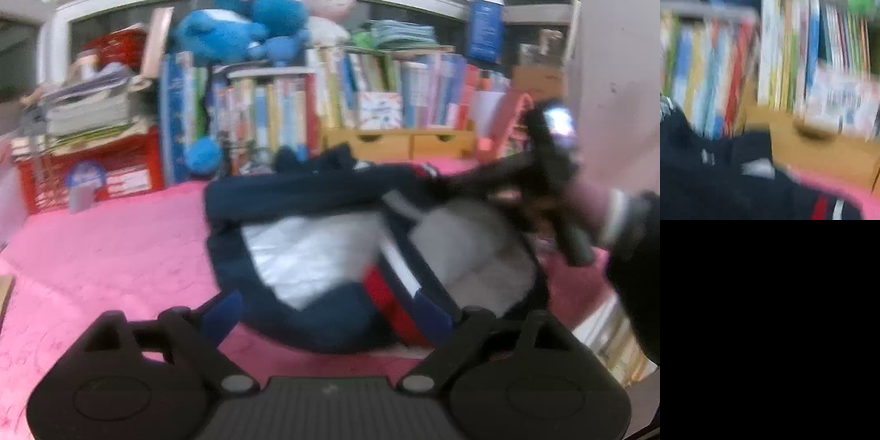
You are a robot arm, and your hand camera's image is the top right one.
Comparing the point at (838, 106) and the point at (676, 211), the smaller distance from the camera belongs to the point at (676, 211).
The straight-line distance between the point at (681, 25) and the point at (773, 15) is 0.162 m.
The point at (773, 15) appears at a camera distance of 0.542 m.
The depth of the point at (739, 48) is 0.508 m.
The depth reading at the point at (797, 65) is 0.552 m.
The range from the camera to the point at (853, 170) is 0.491 m.
